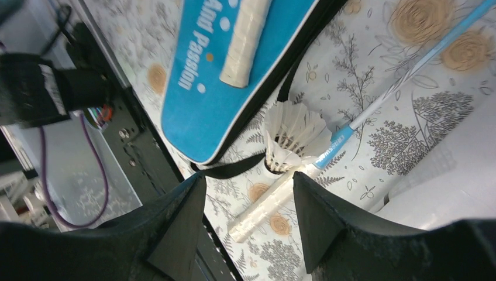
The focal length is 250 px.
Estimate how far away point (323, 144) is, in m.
0.225
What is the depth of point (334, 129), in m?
0.251
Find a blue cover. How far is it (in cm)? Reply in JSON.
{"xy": [203, 103], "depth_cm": 30.5}
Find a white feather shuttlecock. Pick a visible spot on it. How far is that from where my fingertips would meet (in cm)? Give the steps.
Where the fingertips would meet: at (249, 174), depth: about 14.9 cm
White feather shuttlecock: at (296, 132), depth: about 25.2 cm
Ahead = object depth - fingertip depth = 25.2 - 14.9 = 10.3 cm
Right of the fingertips: about 4.7 cm
Down from the fingertips: about -3.0 cm
Total distance = sqrt(ahead^2 + right^2 + down^2) = sqrt(10.3^2 + 4.7^2 + (-3.0)^2) = 11.7 cm
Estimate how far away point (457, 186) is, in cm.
16.3
